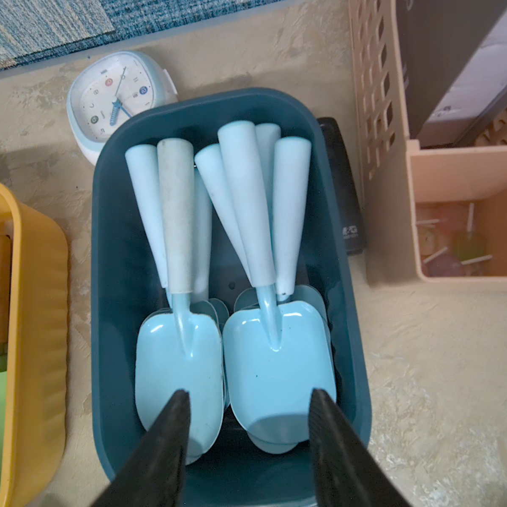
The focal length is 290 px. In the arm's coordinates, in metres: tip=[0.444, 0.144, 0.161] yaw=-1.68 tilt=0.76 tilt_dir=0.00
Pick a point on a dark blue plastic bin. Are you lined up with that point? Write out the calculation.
Dark blue plastic bin: at (238, 476)
Spot straight below the gripper: (268, 377)
Offset right in the image ≈ -0.019 m
Offset up in the image ≈ -0.054 m
Image right, in the arm's axes = (cos(yaw), sin(yaw)) = (cos(-1.68), sin(-1.68)) = (-0.109, -0.994)
Image up, in the arm's axes = (-sin(yaw), cos(yaw)) = (0.994, -0.109)
Move = offset right × image right + offset up × image up = -0.019 × (-0.109, -0.994) + (-0.054) × (0.994, -0.109) = (-0.052, 0.025) m
Target = tip + move = (0.444, 0.144) + (-0.052, 0.025) = (0.392, 0.169) m
Distance to move = √((-0.052)² + 0.025²) = 0.058 m
Lined up (within 0.02 m)? 0.058 ≥ 0.02, so no
